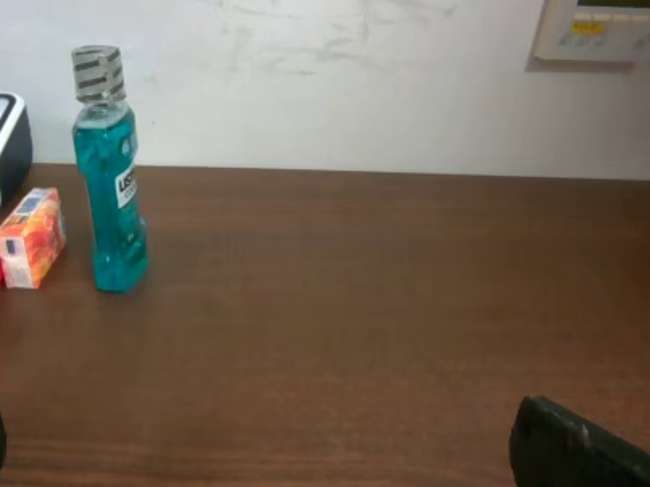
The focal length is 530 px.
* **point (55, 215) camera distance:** 405 mm
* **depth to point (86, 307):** 370 mm
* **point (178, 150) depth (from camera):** 601 mm
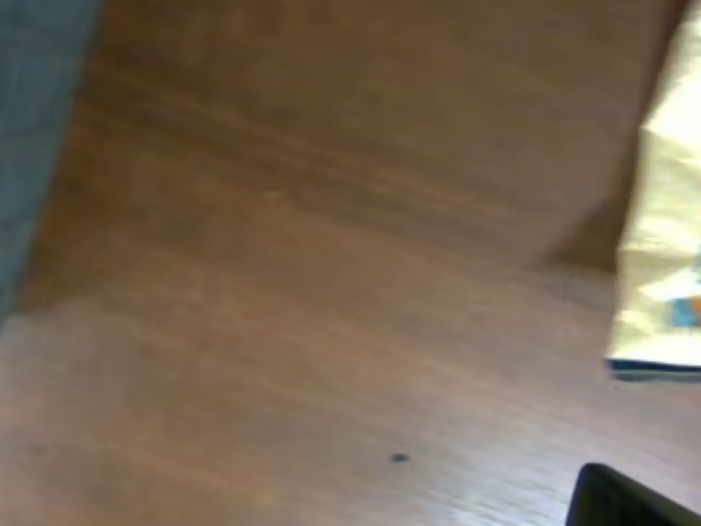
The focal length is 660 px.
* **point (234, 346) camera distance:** 351 mm
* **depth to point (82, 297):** 336 mm
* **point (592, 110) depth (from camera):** 341 mm
